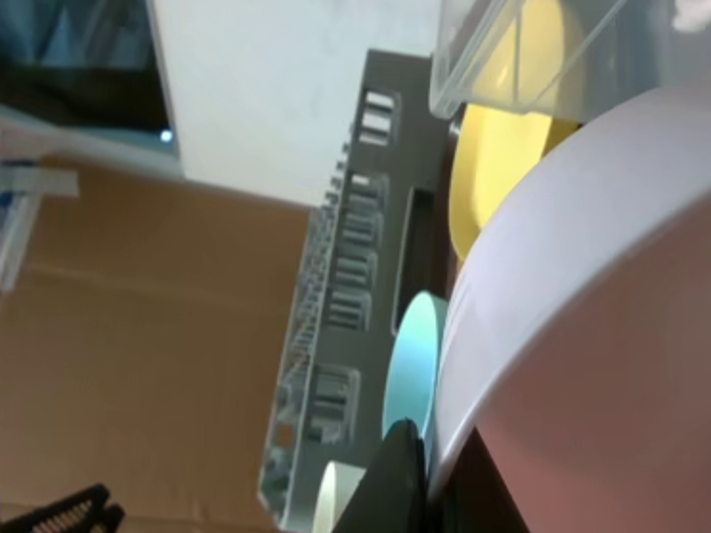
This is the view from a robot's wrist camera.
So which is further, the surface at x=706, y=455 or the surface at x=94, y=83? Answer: the surface at x=94, y=83
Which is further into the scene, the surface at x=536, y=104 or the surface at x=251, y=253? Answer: the surface at x=251, y=253
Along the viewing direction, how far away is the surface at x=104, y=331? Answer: approx. 113.9 cm
